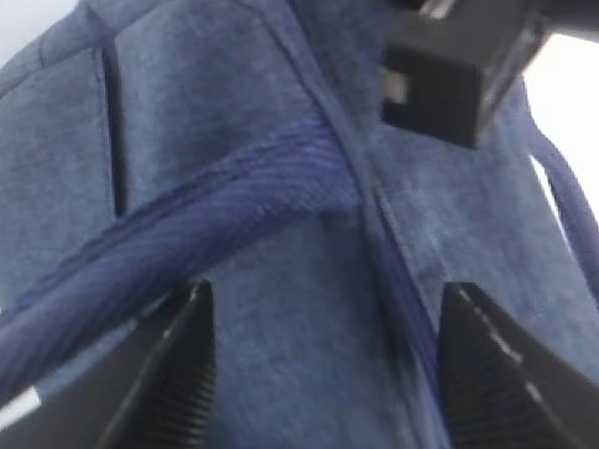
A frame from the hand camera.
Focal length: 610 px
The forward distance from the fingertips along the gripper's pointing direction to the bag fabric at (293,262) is 1.1 cm.
